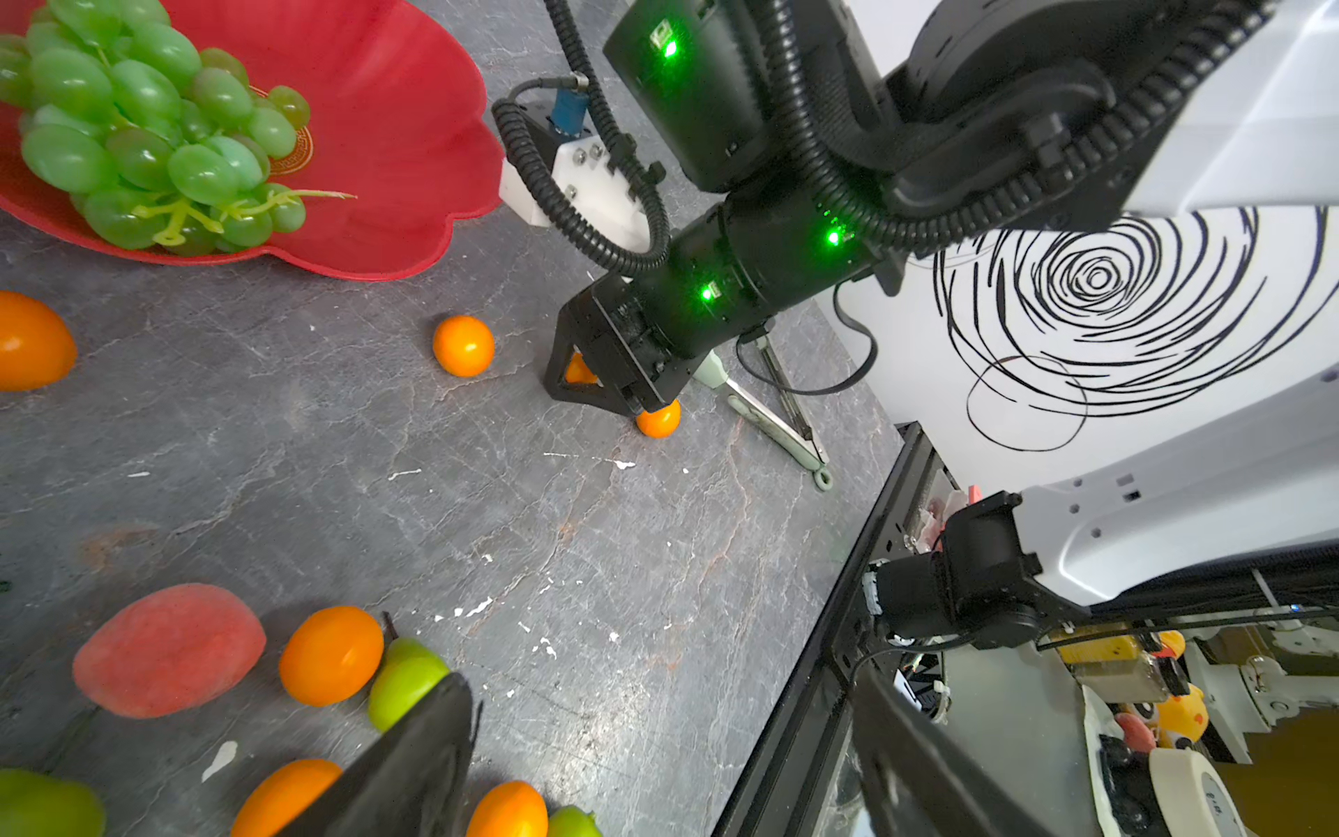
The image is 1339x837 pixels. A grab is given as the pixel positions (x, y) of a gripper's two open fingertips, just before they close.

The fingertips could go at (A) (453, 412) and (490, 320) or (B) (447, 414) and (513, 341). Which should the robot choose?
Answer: A

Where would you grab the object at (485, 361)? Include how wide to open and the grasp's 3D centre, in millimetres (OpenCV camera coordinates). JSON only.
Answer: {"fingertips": [[416, 382], [502, 345]], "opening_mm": 58, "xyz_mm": [-118, -34, 273]}

